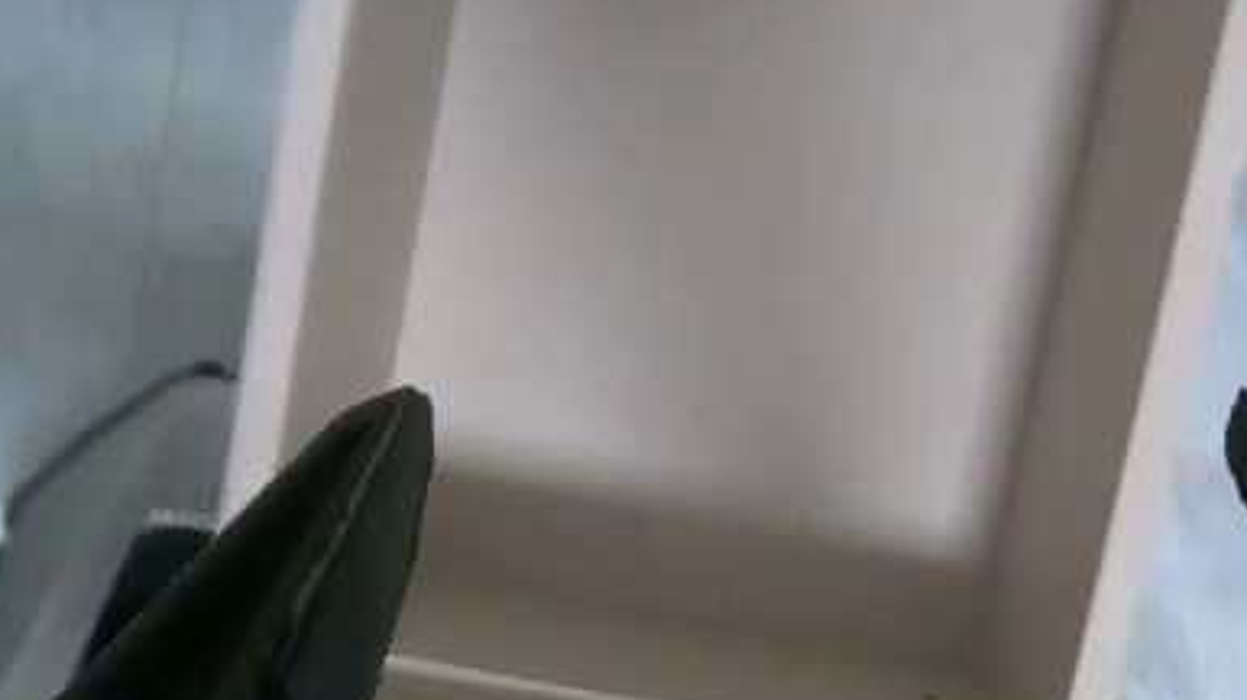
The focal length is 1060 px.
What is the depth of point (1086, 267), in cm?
51.5
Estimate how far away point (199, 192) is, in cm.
89.4
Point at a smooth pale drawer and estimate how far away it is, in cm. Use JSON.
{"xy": [766, 283], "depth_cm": 55.6}
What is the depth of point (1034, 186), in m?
0.553
